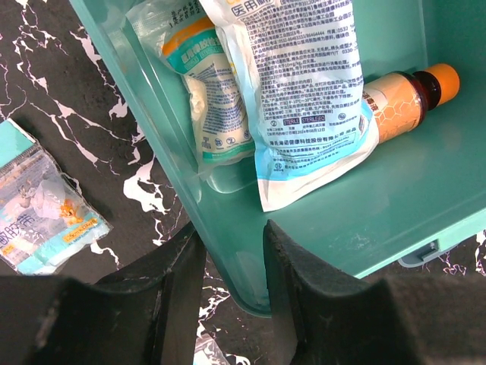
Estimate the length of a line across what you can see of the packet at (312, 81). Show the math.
True size ~ 5.8 cm
Opposite edges: (245, 102), (360, 68)
Size in the image = sqrt((360 - 245)**2 + (102 - 68)**2) = 120 px
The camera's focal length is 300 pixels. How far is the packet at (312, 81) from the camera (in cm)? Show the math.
Depth = focal length * true size / size in the image = 300 * 5.8 / 120 = 14.5 cm
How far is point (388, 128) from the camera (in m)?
0.194
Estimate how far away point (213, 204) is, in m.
0.203
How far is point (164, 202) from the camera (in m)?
0.231
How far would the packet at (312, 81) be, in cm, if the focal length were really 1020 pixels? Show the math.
Depth = focal length * true size / size in the image = 1020 * 5.8 / 120 = 49.3 cm
